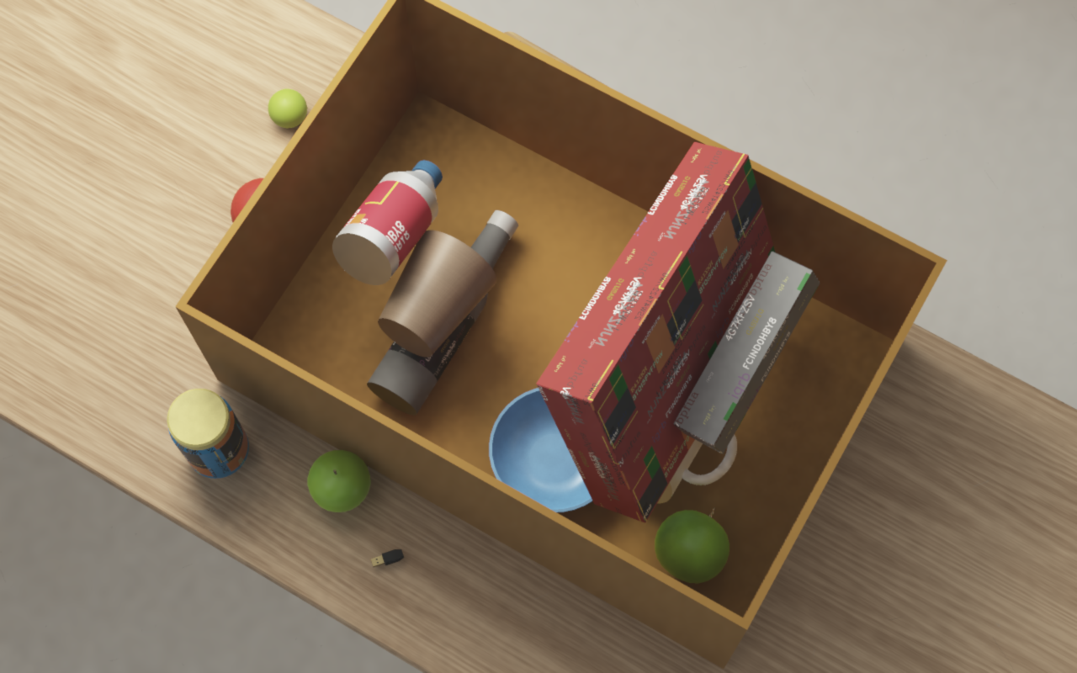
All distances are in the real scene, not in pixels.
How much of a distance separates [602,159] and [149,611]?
1.07 meters

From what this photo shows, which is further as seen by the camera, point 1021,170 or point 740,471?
point 1021,170

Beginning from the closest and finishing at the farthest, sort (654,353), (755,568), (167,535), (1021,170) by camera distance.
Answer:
(654,353)
(755,568)
(167,535)
(1021,170)

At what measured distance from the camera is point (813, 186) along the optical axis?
8.841 feet

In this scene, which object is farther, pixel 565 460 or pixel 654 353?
pixel 565 460

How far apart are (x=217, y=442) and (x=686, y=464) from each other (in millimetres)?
458

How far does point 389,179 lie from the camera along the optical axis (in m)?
1.72

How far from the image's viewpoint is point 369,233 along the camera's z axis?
5.460 feet

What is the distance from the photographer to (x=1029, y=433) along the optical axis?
5.917ft

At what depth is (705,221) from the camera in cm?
158.1

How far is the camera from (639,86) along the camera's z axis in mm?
2755

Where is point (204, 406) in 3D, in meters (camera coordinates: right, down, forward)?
(-0.324, 0.068, 1.698)

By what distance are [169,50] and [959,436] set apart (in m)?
0.96

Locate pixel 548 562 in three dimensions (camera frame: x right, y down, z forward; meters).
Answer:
(0.010, 0.224, 1.729)

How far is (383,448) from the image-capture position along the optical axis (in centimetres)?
167.8

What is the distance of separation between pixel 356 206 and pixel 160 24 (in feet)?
1.06

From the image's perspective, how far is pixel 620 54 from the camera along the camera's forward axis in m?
2.77

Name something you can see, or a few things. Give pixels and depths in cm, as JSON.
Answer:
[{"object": "bottle", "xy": [389, 224], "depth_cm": 167.7}, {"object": "box", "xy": [747, 352], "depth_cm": 162.1}]
